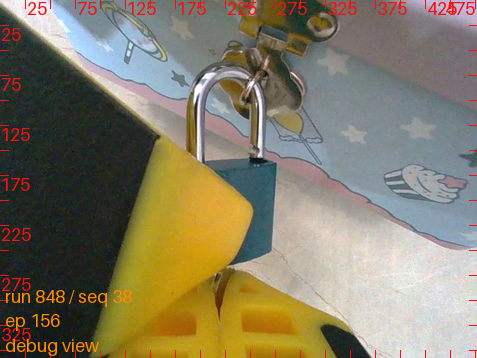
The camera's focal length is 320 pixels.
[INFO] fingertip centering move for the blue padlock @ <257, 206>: Right by 1 centimetre and up by 3 centimetres
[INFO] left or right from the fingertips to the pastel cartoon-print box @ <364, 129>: Right
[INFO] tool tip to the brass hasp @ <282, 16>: 7 centimetres
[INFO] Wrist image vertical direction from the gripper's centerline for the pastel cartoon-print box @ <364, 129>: Up
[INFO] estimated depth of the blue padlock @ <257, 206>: 8 centimetres
